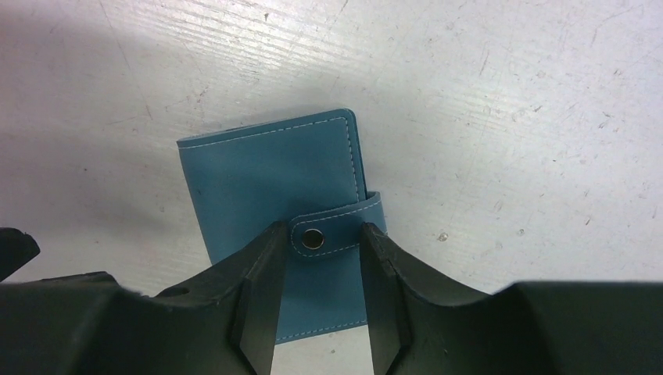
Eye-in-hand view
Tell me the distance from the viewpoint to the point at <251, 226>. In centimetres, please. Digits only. 15.1
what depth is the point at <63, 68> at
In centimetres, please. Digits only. 14.0
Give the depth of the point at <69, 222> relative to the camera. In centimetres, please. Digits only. 15.8
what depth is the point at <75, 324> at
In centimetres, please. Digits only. 3.1
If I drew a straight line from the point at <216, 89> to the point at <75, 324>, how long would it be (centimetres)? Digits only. 13.2
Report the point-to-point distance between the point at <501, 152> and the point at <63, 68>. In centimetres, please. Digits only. 20.1
